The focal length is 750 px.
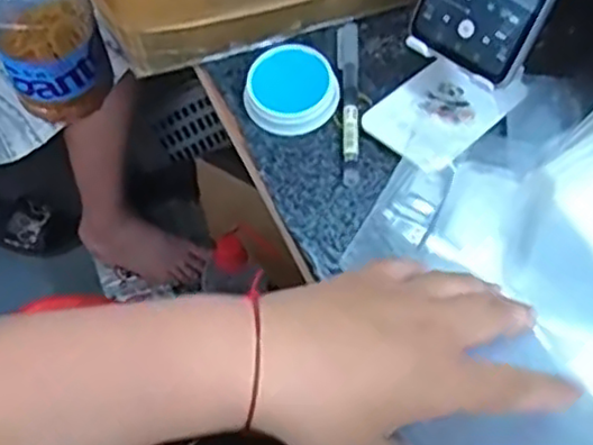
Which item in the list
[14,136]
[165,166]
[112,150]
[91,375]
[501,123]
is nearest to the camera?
[91,375]

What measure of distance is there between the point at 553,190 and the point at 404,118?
10.7 cm

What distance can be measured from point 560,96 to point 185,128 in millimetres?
805

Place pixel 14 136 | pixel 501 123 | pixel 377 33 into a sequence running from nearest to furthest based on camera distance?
1. pixel 501 123
2. pixel 377 33
3. pixel 14 136

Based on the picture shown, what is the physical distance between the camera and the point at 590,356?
404 millimetres

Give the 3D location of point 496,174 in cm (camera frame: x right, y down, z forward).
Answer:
(12.2, -2.9, 45.7)

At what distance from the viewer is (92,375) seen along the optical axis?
31.3 centimetres

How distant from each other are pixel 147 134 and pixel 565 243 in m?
0.86

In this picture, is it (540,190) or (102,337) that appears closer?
(102,337)

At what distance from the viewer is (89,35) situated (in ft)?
2.23

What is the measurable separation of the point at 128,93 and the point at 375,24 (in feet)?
1.81

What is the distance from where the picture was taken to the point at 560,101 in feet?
1.65

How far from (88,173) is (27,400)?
0.82 meters

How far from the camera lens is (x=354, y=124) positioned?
1.613 feet

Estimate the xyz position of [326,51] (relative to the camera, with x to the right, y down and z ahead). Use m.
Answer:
(0.021, -0.123, 0.537)

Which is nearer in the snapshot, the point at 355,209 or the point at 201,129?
the point at 355,209

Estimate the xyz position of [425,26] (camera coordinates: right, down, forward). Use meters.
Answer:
(0.081, -0.124, 0.475)

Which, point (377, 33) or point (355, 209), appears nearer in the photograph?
point (355, 209)

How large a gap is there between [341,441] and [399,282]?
3.52 inches

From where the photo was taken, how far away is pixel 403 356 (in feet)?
1.09

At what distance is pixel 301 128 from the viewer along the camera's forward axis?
0.50m

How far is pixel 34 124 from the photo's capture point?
97.5 cm

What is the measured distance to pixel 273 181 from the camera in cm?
47.5
